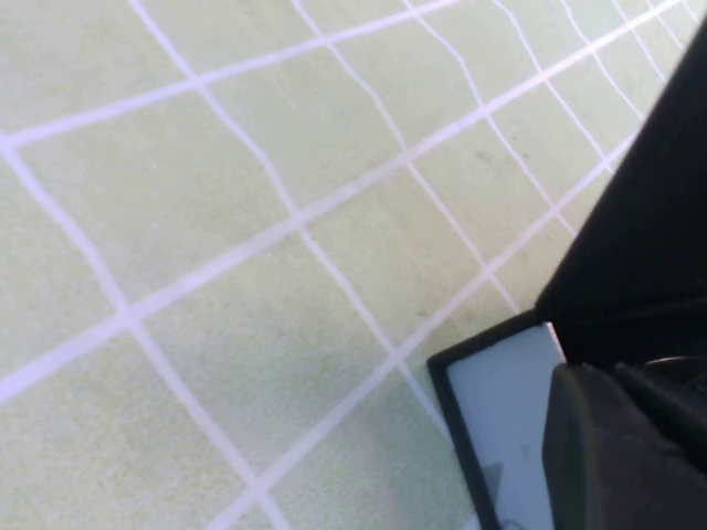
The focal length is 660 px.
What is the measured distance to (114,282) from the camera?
0.406 feet

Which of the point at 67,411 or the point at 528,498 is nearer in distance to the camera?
the point at 67,411

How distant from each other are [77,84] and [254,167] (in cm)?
4.0

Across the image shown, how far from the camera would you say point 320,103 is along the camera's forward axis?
0.569ft

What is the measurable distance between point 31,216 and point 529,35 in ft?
0.651

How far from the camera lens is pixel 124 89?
142 mm

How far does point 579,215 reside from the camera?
22.4 centimetres

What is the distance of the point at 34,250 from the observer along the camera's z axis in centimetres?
11.8

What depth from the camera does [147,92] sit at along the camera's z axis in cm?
14.5

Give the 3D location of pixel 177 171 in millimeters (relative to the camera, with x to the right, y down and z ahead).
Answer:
(-36, -22, 141)

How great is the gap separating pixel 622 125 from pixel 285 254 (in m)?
0.181

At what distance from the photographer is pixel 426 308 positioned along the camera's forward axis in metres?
0.167

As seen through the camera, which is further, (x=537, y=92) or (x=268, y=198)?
(x=537, y=92)

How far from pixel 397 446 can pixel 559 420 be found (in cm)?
4.8

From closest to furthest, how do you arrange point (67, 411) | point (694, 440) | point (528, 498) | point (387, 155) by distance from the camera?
1. point (694, 440)
2. point (67, 411)
3. point (528, 498)
4. point (387, 155)

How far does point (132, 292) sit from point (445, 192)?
9.7 cm

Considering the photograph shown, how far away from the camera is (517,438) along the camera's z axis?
0.470ft

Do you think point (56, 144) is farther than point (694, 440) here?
Yes

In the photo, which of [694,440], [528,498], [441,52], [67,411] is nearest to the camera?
[694,440]

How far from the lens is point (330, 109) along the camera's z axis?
0.175 m

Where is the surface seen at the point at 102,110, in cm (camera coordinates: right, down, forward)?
(-5.0, -3.3, 13.7)

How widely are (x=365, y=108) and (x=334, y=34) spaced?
0.024m

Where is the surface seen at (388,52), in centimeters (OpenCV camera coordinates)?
(1.2, -6.6, 19.9)
